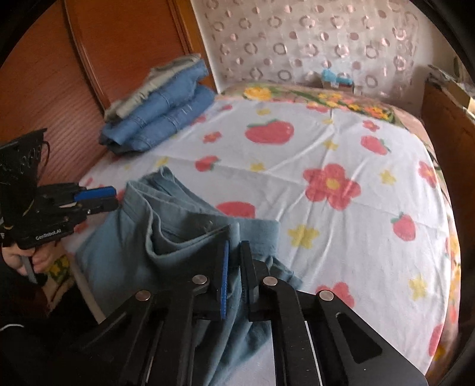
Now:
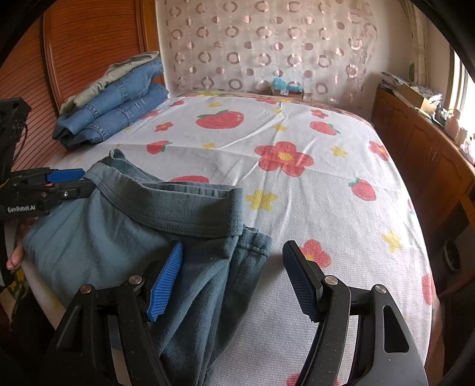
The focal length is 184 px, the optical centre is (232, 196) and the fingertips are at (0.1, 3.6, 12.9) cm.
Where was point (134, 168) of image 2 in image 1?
[181, 190]
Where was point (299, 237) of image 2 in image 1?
[331, 278]
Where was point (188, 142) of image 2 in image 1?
[236, 160]
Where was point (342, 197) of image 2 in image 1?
[381, 236]
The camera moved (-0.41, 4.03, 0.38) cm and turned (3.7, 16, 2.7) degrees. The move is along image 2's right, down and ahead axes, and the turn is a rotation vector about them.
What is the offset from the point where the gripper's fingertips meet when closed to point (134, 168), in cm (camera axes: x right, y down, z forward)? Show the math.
In image 1: (181, 190)
Lens distortion: significant, but it mostly cancels in the depth
Without the rotation = (181, 190) rotated by (-3.7, -16, -2.7) degrees = (119, 206)
Disparity in y = 206 - 168 = 38 px
Pixels from centre = 206 - 196 = 10 px
Depth = (focal length · move down - pixels from centre · move ahead) / disparity = (184 · 4.03 - 10 · 0.38) / 38 = (741.52 - 3.8) / 38 = 737.72 / 38 = 19.4 cm
Right of the camera ≈ -11.6 cm
Down from the camera ≈ -3.4 cm
Offset = (right, down, depth) - fingertips = (-11.6, -3.4, 19.4) - (0.1, 3.6, 12.9) = (-11.7, -7.0, 6.5) cm
Would closing now pinch that exact spot? no
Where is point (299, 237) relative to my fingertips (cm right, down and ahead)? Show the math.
In image 1: (331, 278)
Lens distortion: too large to triangulate
Depth by eye ≈ 13.0 cm
Right of the camera ≈ 5.1 cm
Down from the camera ≈ 3.1 cm
Offset = (right, down, depth) - fingertips = (5.1, 3.1, 13.0) - (0.1, 3.6, 12.9) = (5.0, -0.5, 0.1) cm
Would closing now pinch that exact spot? maybe
